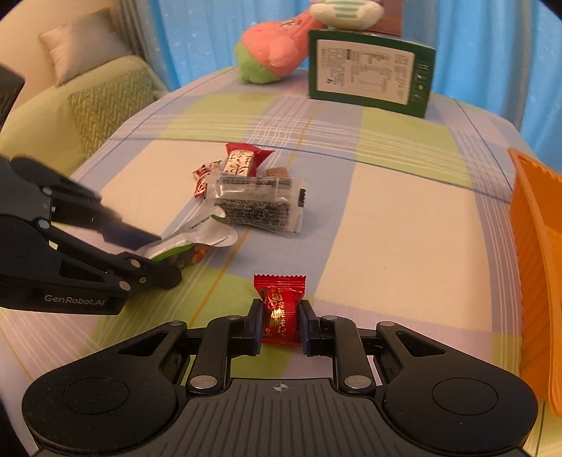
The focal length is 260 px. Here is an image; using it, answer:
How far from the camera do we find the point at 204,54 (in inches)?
36.73

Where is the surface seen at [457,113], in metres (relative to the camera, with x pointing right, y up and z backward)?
(0.361, 0.266, -0.399)

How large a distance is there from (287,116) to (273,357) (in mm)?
331

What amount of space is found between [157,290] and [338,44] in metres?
0.416

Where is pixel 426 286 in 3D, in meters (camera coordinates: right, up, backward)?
(0.113, -0.033, -0.179)

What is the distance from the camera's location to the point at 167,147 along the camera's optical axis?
0.330 m

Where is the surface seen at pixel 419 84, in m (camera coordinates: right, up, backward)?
(0.221, 0.253, -0.320)

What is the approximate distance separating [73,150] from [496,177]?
147.2cm

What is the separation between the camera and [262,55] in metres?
0.407

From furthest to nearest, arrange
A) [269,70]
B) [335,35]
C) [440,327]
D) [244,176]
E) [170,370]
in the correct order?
1. [269,70]
2. [335,35]
3. [244,176]
4. [440,327]
5. [170,370]

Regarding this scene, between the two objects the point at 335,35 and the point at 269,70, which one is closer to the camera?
the point at 335,35

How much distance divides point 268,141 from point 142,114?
31.3 centimetres

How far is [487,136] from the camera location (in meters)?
0.341

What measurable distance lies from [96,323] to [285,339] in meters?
0.158

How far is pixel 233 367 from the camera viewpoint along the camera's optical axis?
152mm

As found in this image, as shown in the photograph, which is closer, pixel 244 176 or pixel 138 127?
pixel 244 176

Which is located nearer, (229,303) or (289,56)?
(229,303)

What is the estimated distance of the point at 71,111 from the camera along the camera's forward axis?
78.9 cm

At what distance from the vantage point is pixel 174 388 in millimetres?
53

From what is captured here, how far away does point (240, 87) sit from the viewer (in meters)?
0.472

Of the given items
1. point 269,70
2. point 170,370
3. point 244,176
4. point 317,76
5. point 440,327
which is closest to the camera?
point 170,370

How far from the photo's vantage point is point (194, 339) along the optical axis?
0.274 feet

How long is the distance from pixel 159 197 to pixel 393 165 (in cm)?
26.3
